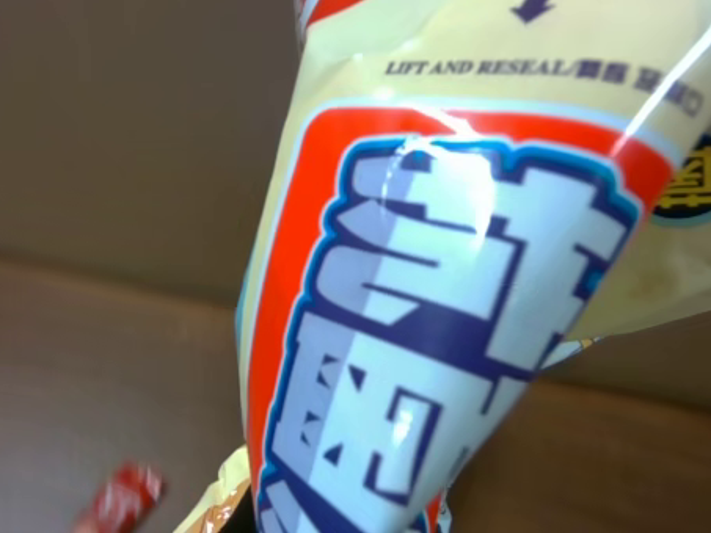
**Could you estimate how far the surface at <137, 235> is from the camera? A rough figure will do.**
~43cm

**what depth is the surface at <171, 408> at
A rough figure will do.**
~37cm

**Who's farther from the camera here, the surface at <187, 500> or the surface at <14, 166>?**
the surface at <14, 166>

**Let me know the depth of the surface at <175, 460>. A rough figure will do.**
~34cm

